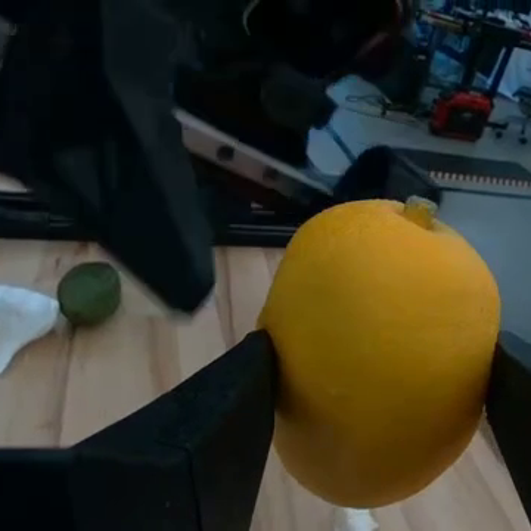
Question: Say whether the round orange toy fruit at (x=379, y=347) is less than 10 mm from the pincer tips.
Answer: No.

